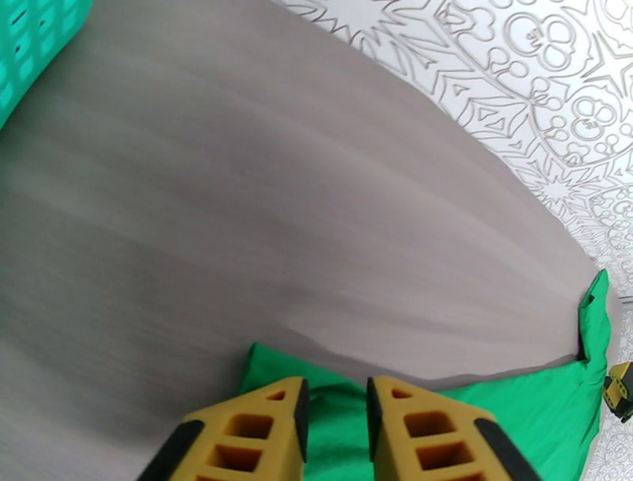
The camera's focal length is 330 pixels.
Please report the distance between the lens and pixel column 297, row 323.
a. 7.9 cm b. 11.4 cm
b.
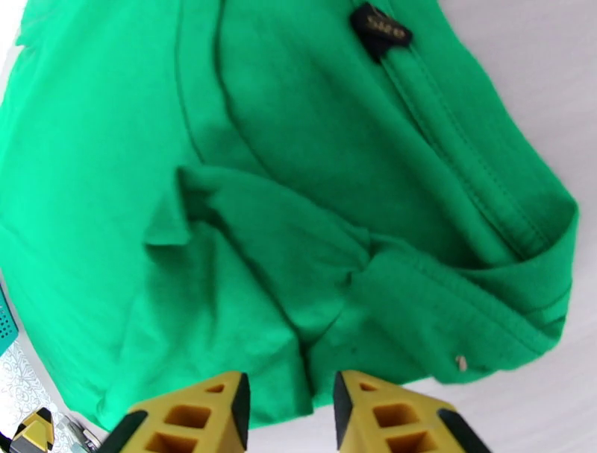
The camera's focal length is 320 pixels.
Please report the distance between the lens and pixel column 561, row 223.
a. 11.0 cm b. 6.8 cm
b.
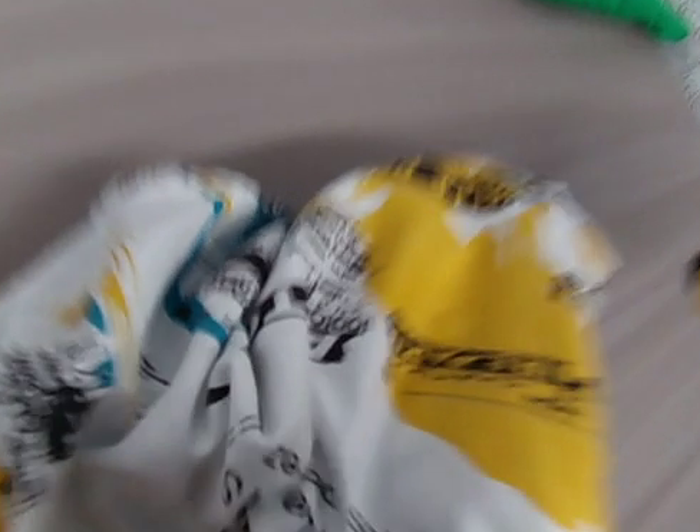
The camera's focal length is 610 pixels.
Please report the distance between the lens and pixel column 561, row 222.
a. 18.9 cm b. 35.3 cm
a.
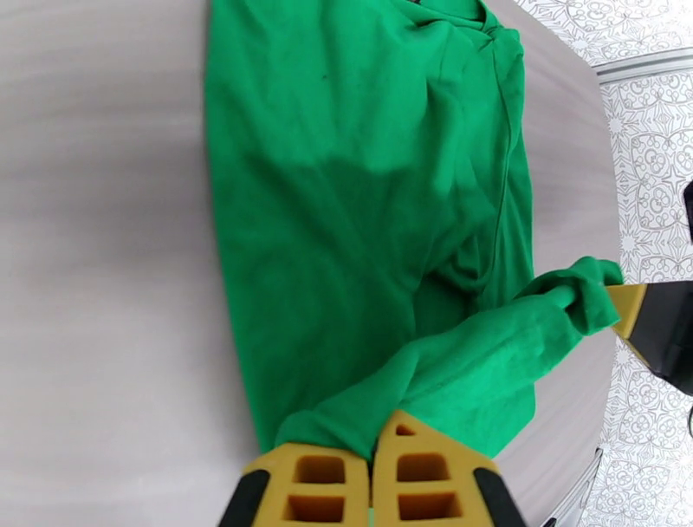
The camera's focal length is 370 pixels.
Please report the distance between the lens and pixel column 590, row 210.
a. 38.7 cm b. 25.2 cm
a.
